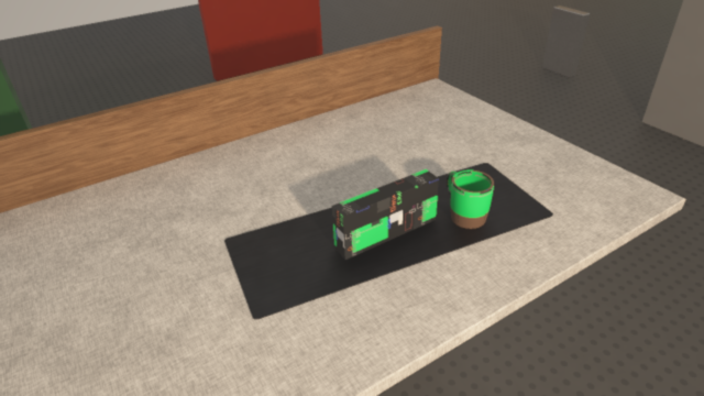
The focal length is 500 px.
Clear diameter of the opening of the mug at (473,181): 6.6 cm
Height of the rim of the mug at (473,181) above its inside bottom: 7.7 cm
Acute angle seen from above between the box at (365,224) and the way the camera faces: 60°
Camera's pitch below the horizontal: 36°
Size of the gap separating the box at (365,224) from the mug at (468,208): 2.6 cm
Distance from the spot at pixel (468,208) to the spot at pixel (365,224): 19.3 cm
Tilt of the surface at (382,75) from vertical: 0°
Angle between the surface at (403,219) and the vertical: 0°
